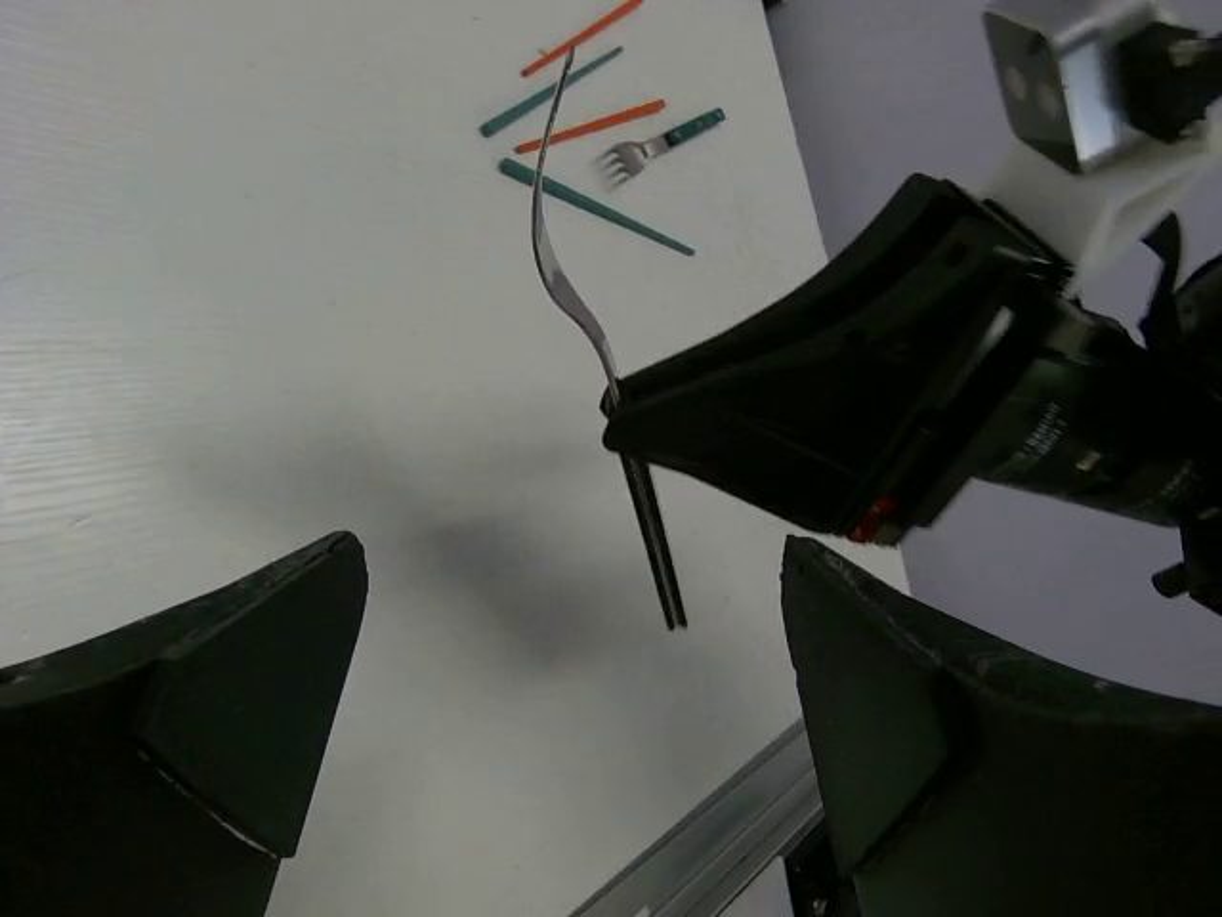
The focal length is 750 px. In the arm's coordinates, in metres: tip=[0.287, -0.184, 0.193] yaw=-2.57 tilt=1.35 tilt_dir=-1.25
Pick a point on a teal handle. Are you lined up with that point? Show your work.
Teal handle: pixel (510, 167)
Spot straight below the gripper: (197, 630)
Offset right in the image: about 0.116 m
Offset up in the image: about 0.273 m
Image right, in the arm's axes = (cos(yaw), sin(yaw)) = (cos(-2.57), sin(-2.57)) = (-0.841, -0.541)
Image up, in the arm's axes = (-sin(yaw), cos(yaw)) = (0.541, -0.841)
Move = offset right * image right + offset up * image up = 0.116 * (-0.841, -0.541) + 0.273 * (0.541, -0.841) = (0.050, -0.292) m
New position = tip + move = (0.287, -0.184) + (0.050, -0.292) = (0.337, -0.476) m
Distance to move = sqrt(0.050^2 + (-0.292)^2) = 0.296 m
Lined up (within 0.02 m)? 0.296 >= 0.02, so no
